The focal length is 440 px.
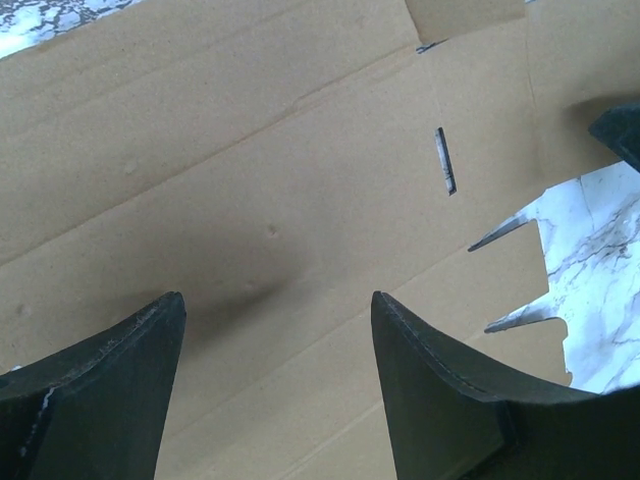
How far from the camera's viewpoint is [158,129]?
0.450 ft

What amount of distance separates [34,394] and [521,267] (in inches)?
8.88

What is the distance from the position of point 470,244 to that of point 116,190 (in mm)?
156

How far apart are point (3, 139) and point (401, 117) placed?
135 mm

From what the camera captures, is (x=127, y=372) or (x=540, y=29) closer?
(x=127, y=372)

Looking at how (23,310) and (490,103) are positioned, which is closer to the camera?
(23,310)

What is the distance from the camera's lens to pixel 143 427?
0.105m

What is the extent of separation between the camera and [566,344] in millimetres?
274

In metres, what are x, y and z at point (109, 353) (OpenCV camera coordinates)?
(-0.044, 0.024, 0.089)

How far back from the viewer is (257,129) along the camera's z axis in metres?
0.152

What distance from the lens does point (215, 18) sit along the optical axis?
0.448 feet

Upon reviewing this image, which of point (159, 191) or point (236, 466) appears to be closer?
point (159, 191)

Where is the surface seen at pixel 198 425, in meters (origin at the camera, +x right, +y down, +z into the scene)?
(-0.048, 0.074, 0.171)

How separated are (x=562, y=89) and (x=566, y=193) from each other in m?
0.054

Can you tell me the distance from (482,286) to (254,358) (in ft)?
0.396

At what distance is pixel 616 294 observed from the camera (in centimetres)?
28.3

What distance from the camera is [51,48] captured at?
119 mm

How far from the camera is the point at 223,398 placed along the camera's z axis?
17.3cm

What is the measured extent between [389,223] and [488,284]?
2.89 inches

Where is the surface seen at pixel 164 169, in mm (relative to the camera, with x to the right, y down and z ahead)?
(-51, -23, 141)

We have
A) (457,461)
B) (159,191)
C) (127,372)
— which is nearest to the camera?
(457,461)

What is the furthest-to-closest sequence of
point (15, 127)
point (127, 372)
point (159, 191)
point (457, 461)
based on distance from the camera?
point (159, 191)
point (15, 127)
point (127, 372)
point (457, 461)

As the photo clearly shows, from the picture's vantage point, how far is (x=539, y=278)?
0.244 m
